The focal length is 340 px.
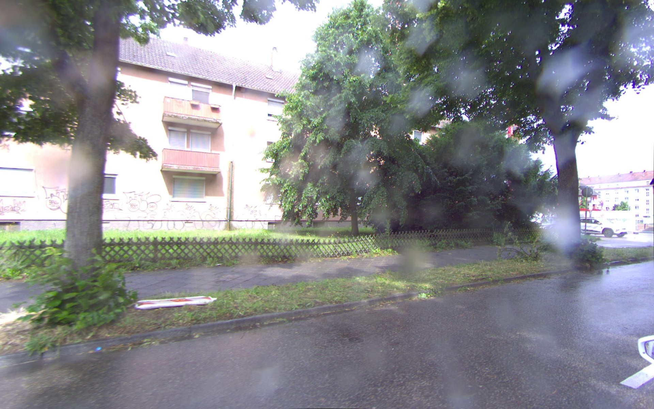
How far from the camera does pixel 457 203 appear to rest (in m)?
15.8

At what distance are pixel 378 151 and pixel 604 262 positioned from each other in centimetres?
863

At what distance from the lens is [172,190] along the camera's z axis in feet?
65.4

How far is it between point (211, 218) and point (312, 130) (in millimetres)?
9928

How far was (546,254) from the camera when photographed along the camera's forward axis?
32.3ft

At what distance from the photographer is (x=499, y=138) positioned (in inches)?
721

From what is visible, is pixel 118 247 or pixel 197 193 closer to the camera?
pixel 118 247

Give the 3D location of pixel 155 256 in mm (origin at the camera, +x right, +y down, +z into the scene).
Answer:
(-4183, 1145, 8059)

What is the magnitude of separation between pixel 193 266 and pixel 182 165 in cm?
1251

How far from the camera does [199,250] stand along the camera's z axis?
8542 millimetres

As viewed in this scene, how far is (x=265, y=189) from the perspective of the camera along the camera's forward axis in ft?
60.3

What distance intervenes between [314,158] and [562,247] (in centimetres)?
1119

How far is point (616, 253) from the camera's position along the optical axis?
11.5m

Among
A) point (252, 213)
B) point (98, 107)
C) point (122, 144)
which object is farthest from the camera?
point (252, 213)

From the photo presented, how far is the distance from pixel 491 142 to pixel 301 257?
1450cm

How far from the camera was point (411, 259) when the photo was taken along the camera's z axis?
387 inches

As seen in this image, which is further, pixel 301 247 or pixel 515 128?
pixel 515 128

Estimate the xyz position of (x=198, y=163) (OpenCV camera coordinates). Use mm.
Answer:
(-7649, -2439, 19498)

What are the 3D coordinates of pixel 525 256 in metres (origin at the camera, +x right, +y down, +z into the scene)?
(5.89, 1.42, 10.06)

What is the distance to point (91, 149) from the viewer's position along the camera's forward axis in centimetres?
417

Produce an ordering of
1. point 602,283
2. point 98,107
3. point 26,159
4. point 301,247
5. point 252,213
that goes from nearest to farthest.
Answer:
point 98,107 < point 602,283 < point 301,247 < point 26,159 < point 252,213

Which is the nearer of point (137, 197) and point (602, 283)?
point (602, 283)

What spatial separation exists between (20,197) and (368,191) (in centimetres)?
1685
